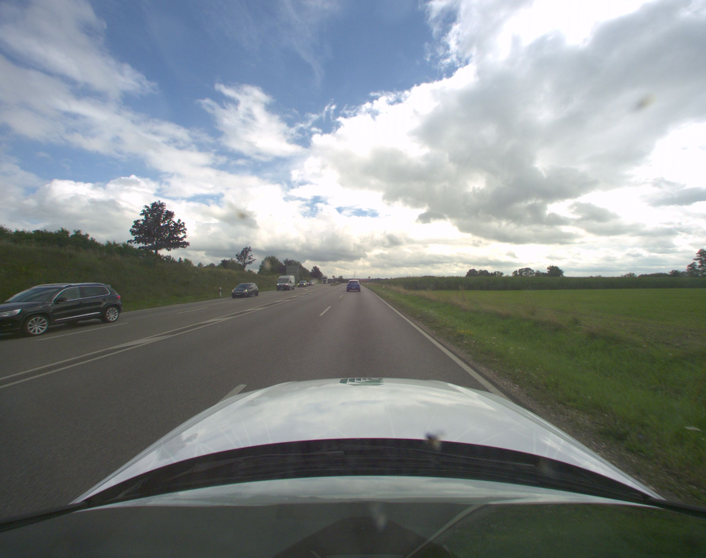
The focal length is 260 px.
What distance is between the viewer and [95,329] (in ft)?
31.1

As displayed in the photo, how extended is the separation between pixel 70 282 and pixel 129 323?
1087cm

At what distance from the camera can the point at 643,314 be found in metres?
10.5

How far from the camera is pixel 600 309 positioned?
12.2 m

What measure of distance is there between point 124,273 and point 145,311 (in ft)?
34.9

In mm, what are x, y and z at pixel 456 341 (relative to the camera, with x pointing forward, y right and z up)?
(6646, 2477, -1598)

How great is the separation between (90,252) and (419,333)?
99.0 feet

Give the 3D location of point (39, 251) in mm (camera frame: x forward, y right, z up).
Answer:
(19002, -22935, 1861)

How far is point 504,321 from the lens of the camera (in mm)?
9538

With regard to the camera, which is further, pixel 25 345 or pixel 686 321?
pixel 686 321

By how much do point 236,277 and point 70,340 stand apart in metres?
40.3

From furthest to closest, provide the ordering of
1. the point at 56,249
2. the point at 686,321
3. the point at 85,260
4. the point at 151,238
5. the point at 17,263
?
the point at 151,238 > the point at 85,260 > the point at 56,249 > the point at 17,263 > the point at 686,321

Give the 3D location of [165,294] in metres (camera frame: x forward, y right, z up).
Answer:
(23.94, -17.43, -1.55)

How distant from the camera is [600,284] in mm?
50765

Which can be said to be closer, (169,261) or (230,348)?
(230,348)

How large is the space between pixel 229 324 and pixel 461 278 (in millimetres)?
45016

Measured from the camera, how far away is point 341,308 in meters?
14.2

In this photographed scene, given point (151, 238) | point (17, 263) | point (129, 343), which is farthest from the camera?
point (151, 238)

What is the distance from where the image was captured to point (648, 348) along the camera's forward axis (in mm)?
5198

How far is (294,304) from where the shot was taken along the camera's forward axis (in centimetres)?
1757

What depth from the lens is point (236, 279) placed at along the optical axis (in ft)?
139

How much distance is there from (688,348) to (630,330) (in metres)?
2.58

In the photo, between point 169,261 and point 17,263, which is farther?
point 169,261
